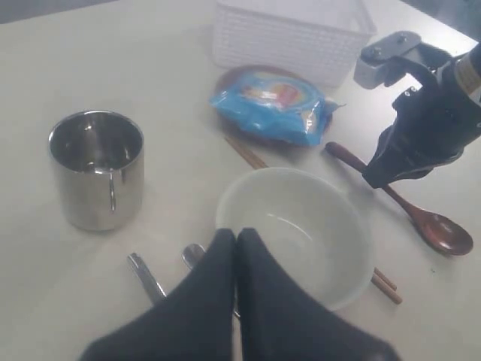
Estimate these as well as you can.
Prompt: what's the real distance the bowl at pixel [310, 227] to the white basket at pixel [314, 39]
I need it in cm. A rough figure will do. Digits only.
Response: 28

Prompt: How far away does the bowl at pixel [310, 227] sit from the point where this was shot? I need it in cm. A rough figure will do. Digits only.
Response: 36

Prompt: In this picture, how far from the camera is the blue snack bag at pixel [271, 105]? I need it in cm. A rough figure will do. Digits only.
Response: 43

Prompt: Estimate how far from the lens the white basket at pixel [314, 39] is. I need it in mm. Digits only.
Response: 508

